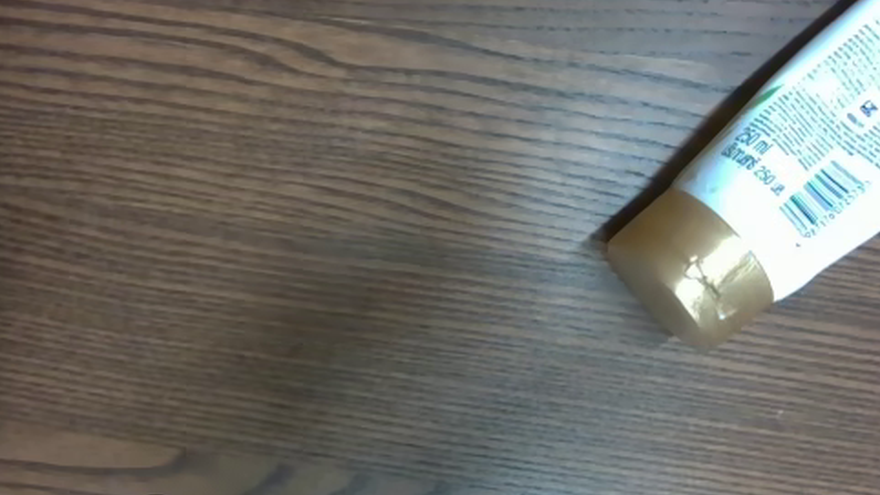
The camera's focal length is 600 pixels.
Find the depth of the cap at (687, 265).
16.8 cm.

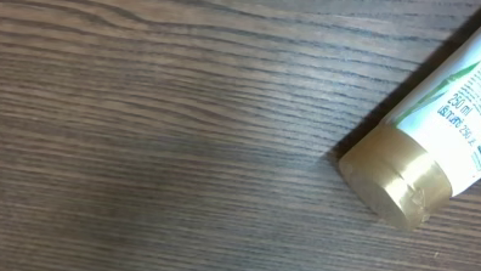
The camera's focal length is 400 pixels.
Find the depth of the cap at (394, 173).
17.0 cm.

